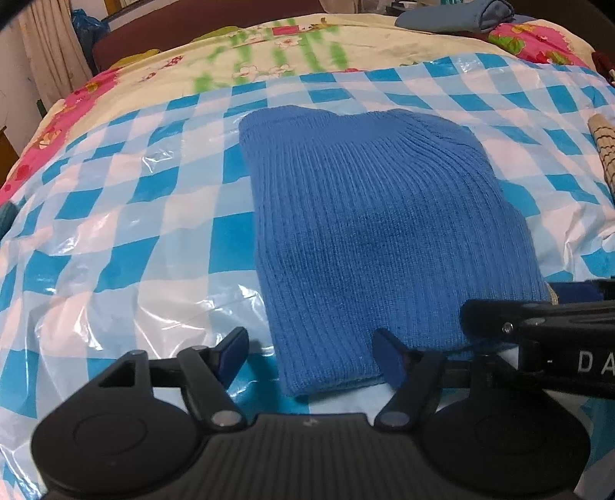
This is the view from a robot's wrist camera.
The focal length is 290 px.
From the look of it, the blue-and-white checked plastic sheet located at (134, 239) is 22.6 centimetres from the camera.
Seen from the camera, the spot at (202, 177) lies at a depth of 27.0 centimetres.
Along the camera's viewing axis, the floral sheet located at (288, 42) is 42.6 centimetres out.
